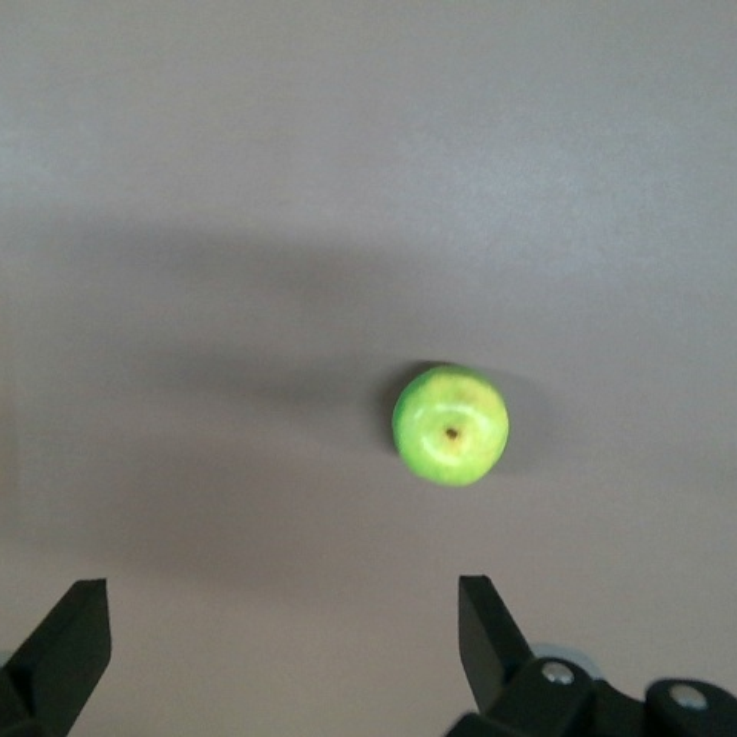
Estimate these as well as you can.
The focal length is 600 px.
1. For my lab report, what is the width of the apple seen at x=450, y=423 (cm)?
7.5 centimeters.
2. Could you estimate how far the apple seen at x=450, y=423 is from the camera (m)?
0.387 meters.
